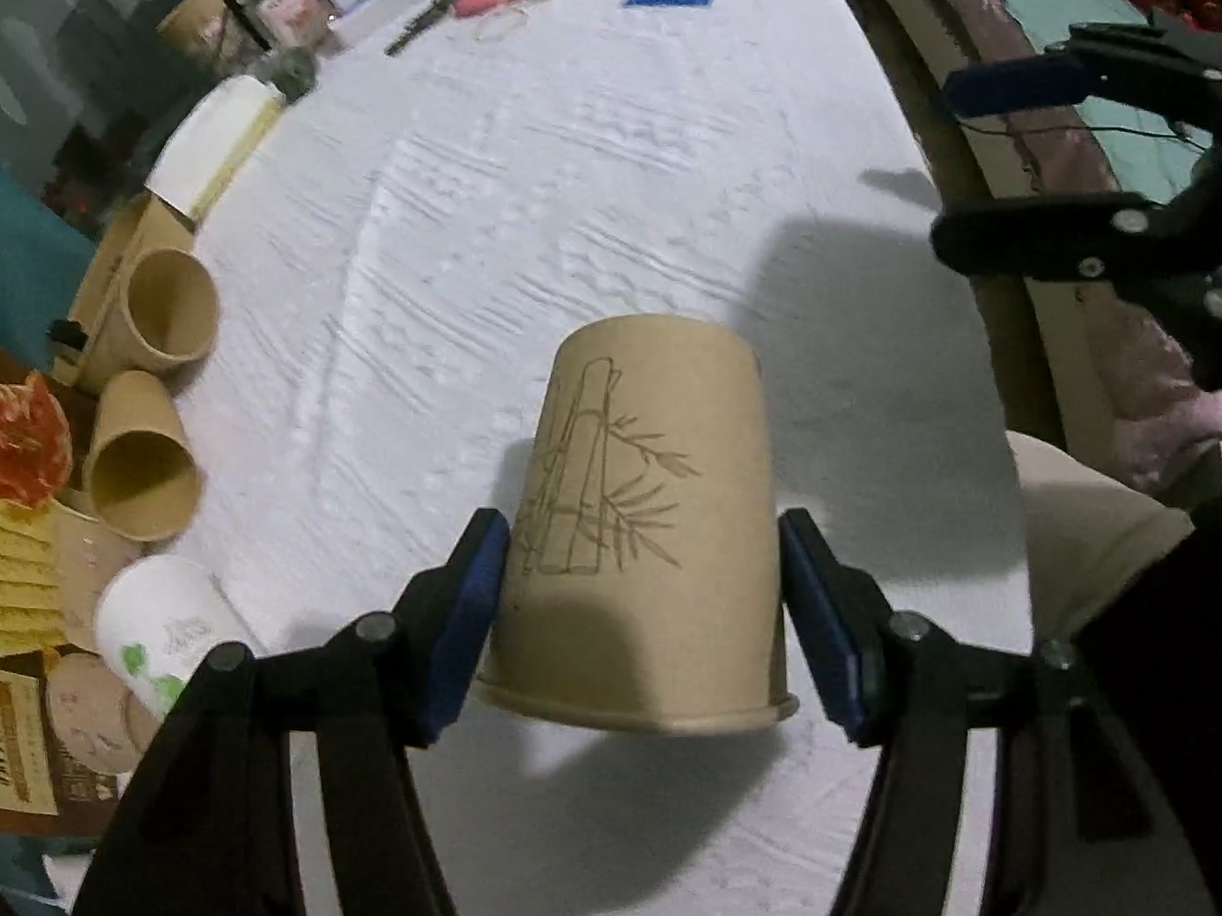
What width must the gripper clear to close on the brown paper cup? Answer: Measured across, the brown paper cup comes to 5.2 cm.
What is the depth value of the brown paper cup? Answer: In camera coordinates, the brown paper cup has a depth of 9.2 cm.
